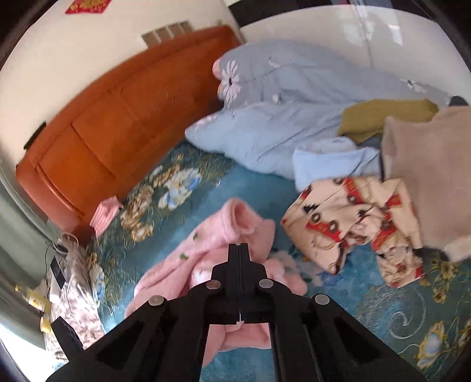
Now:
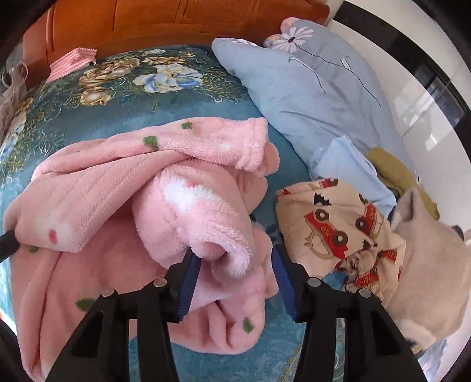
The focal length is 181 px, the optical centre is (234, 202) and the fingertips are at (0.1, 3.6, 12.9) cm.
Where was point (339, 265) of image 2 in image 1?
[347, 244]
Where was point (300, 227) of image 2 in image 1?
[305, 237]
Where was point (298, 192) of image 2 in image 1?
[290, 216]
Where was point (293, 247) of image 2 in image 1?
[308, 253]
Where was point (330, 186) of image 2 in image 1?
[308, 194]
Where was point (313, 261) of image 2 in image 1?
[322, 255]
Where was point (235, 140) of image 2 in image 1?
[217, 231]
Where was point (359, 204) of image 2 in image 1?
[338, 187]
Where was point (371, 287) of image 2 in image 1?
[387, 242]
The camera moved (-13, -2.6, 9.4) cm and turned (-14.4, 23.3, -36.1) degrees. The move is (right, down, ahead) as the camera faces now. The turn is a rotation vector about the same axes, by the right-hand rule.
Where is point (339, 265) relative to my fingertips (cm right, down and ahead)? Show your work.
Same point in image 1: (347, 244)
Lens distortion: too large to triangulate
Depth by eye: about 21.5 cm
Right of the camera: about 15.0 cm
Down from the camera: about 9.1 cm
From the fingertips = (right, down, depth) - fingertips = (15.0, 9.1, 21.5) - (0.1, 3.6, 12.9) = (14.9, 5.5, 8.6) cm
Would the fingertips close on that exact spot? no
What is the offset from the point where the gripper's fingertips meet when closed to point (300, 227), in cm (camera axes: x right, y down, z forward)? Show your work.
Same point in image 1: (305, 237)
Lens distortion: small
With the camera's turn undone = (305, 237) rotated by (14.4, -23.3, 36.1) degrees = (214, 203)
Parallax in x = 214 - 300 = -86 px
Pixels from centre = 214 - 234 = -20 px
Depth = (focal length * move right - pixels from centre * move ahead) / parallax = (181 * (-13) - (-20) * 9.4) / (-86) = (-2353 - (-188)) / (-86) = -2165 / (-86) = 25.2 cm
Right of the camera: about 9.6 cm
Down from the camera: about 3.8 cm
From the fingertips = (right, down, depth) - fingertips = (9.6, 3.8, 25.2) - (0.1, 3.6, 12.9) = (9.5, 0.2, 12.3) cm
Would the fingertips close on that exact spot? no
